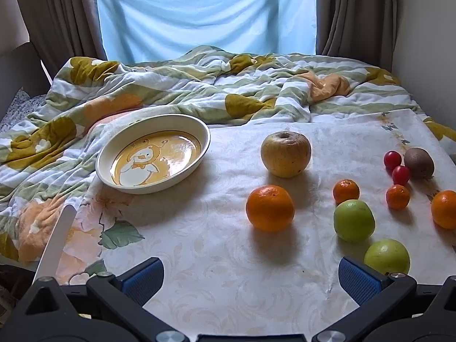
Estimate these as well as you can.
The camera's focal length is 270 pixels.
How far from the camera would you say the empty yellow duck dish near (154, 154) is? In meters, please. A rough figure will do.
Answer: About 0.44 m.
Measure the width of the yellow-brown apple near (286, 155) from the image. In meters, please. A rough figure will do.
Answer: About 0.07 m.
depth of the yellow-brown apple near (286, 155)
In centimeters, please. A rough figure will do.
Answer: About 35 cm.
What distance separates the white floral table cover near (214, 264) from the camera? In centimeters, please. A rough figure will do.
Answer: About 30 cm.
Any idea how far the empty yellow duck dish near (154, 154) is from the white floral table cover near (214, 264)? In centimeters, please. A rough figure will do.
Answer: About 23 cm.
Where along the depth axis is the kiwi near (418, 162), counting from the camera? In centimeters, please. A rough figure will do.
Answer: About 36 cm.
